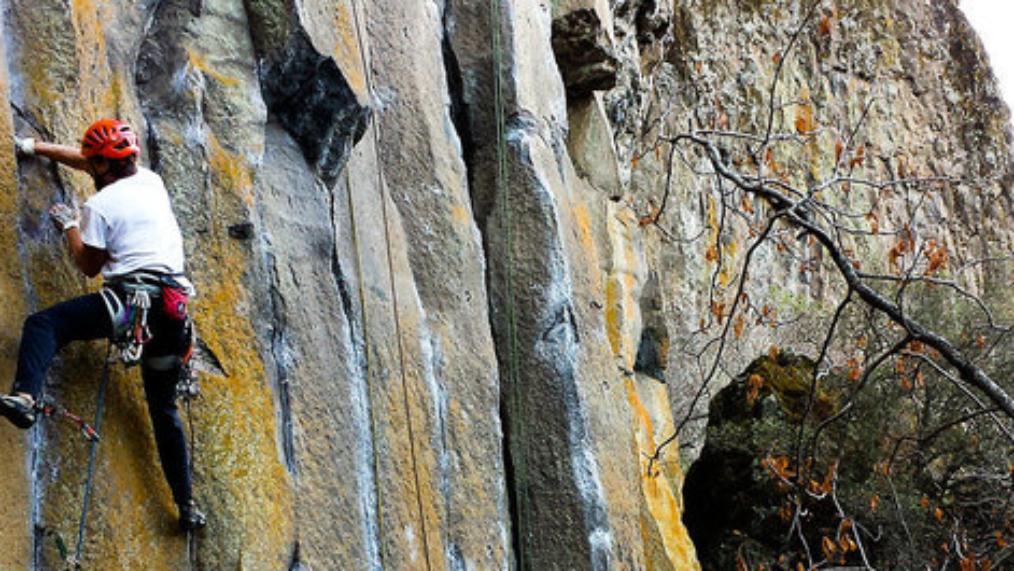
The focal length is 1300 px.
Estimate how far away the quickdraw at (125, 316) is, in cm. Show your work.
Edge pixels: (131, 277), (125, 366)
True span ≈ 37.4 cm
Span in the image = √((131 − 125)² + (366 − 277)²) = 89 px
Distance = focal length × true span ÷ span in the image = 1300 × 37.4 ÷ 89 = 546.3 cm
